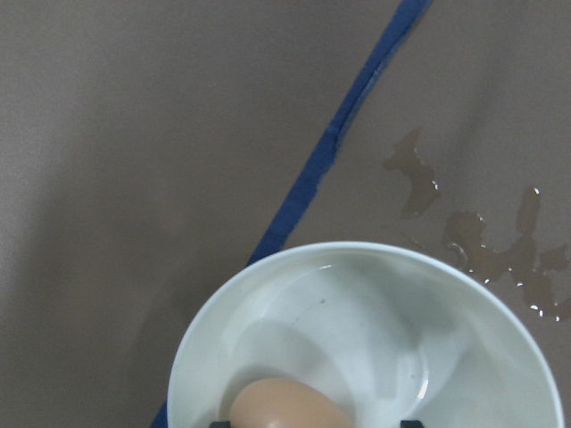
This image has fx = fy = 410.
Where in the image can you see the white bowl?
357,252
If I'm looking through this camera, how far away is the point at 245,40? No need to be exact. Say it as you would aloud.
seventeen centimetres
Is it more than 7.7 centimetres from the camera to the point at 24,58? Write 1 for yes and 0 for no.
1
